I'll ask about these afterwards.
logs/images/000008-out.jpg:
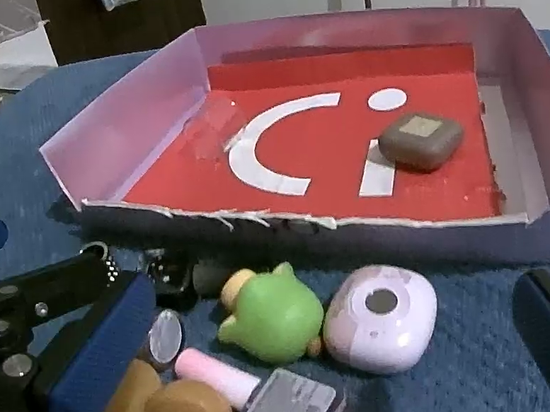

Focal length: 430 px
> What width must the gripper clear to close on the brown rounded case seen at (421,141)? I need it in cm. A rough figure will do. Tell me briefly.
About 5 cm, judging by the image.
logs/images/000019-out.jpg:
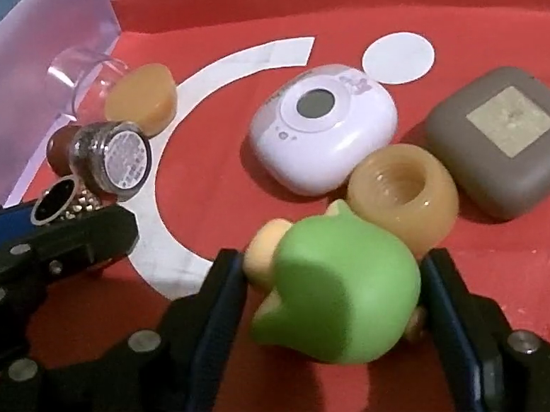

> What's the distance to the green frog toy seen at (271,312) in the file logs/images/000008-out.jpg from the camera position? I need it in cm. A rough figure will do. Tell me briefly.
Around 17 cm.
